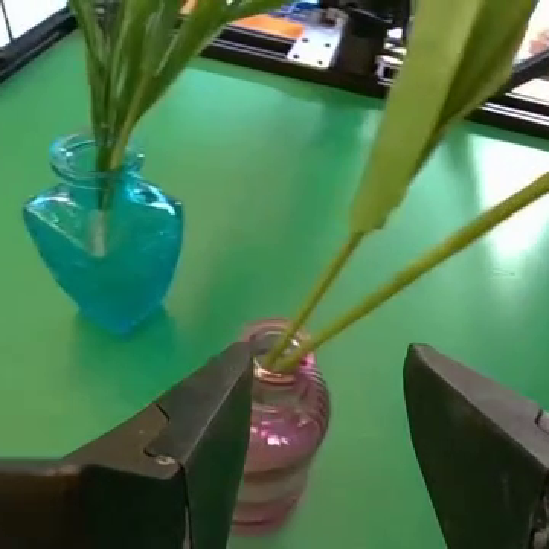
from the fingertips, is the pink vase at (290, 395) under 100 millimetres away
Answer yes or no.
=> Yes
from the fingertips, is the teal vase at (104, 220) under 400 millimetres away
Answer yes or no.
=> Yes
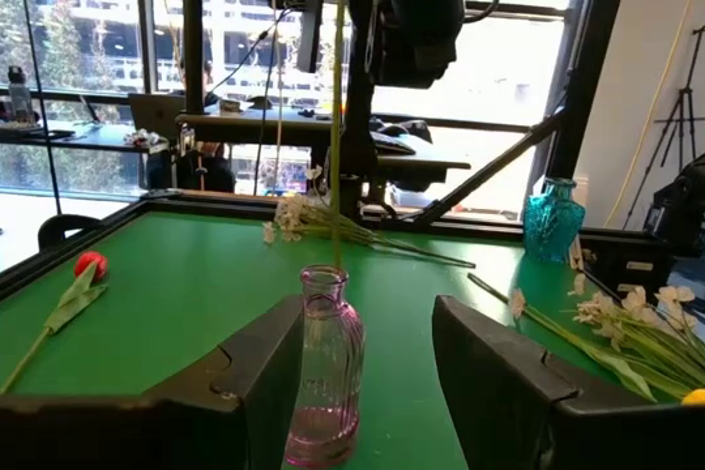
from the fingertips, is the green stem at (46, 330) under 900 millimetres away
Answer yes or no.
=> Yes
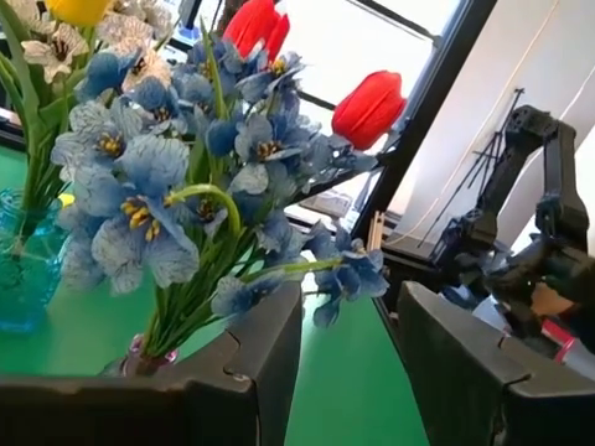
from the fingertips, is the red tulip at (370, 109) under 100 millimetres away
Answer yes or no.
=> No
